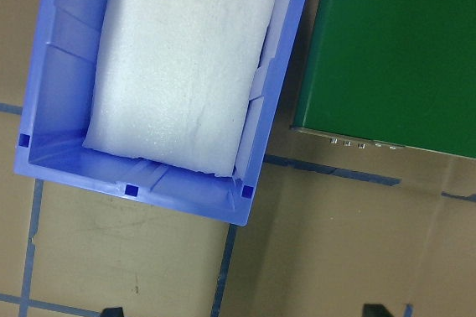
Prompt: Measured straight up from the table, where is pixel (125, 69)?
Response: approximately 34mm

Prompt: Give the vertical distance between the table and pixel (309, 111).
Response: approximately 76mm

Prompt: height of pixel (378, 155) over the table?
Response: approximately 0mm

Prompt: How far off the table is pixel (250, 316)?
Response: approximately 0mm

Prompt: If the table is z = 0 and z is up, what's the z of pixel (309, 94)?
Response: approximately 76mm

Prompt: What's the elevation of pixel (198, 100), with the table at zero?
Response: approximately 34mm

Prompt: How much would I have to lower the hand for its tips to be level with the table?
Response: approximately 307mm

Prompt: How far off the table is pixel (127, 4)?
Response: approximately 34mm

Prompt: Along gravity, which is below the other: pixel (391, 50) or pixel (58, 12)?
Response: pixel (391, 50)

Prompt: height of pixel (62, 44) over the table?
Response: approximately 112mm

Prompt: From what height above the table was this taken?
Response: approximately 455mm

